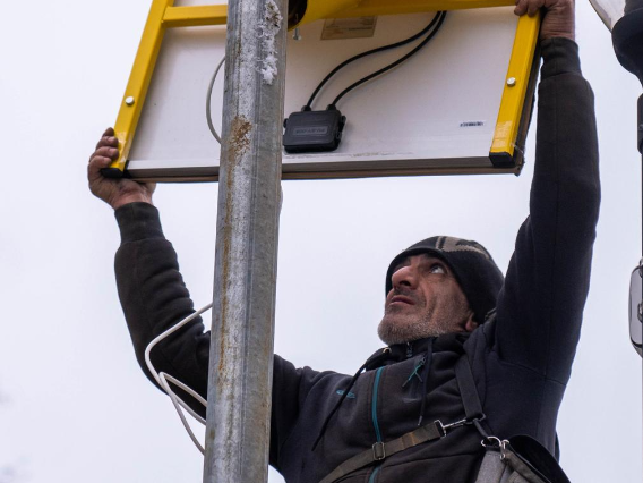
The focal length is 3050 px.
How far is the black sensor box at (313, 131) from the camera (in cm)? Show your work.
Opposite edges: (284, 131), (342, 131)
Physical span ≈ 17.2 cm
Span in the image = 342 − 284 = 58 px
Distance from the camera = focal length × physical span ÷ span in the image = 3050 × 17.2 ÷ 58 = 904.5 cm
